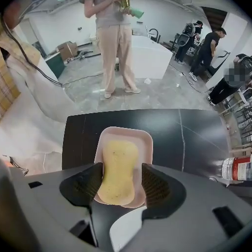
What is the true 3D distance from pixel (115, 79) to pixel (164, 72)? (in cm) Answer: About 101.4 cm
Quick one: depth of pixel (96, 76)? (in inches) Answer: About 52.7 in
